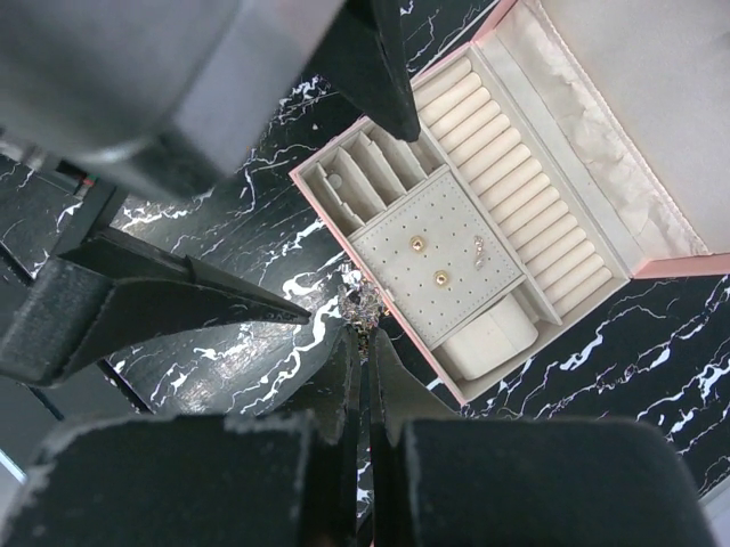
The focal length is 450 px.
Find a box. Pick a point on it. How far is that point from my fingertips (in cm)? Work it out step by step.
Where the fingertips would meet: at (364, 336), depth ~ 14.9 cm
Box: at (493, 228), depth ~ 34.9 cm
Forward = object depth - fingertip depth = 34.9 - 14.9 = 20.0 cm
Right of the fingertips ~ 9.9 cm
Down from the fingertips ~ -5.8 cm
Total distance = sqrt(forward**2 + right**2 + down**2) = sqrt(20.0**2 + 9.9**2 + (-5.8)**2) = 23.1 cm
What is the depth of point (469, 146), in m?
0.354
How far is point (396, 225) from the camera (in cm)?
34.5
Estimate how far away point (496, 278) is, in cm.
35.5
